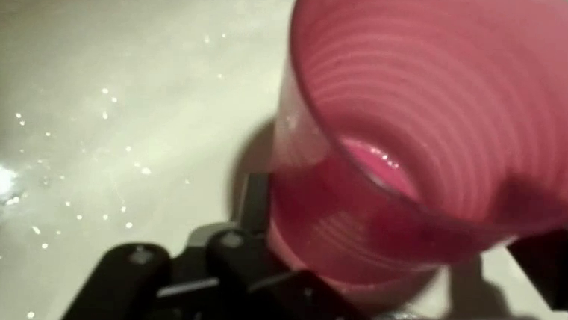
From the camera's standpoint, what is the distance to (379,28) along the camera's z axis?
149mm

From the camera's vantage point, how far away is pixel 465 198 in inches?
6.51

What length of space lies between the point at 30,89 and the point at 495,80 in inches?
5.70

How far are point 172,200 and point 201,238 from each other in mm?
19

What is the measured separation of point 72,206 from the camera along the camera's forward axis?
0.17 metres

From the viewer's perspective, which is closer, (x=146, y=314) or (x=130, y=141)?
(x=146, y=314)

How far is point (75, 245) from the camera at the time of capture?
16.2cm

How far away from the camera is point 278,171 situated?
13.9 cm

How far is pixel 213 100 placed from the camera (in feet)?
0.64

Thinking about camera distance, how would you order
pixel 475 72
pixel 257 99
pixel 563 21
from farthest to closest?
pixel 257 99 > pixel 475 72 > pixel 563 21

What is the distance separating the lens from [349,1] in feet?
0.45

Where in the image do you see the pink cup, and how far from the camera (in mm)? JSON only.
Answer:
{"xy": [444, 81], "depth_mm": 156}

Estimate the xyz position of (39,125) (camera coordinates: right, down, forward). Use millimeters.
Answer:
(-79, -11, 176)

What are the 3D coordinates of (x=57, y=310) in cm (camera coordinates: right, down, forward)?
(-6.3, 4.1, 15.3)

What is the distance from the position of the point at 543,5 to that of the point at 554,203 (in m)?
0.05

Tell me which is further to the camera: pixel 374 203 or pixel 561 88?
pixel 561 88

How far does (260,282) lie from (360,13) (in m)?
0.08

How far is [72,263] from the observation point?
159mm
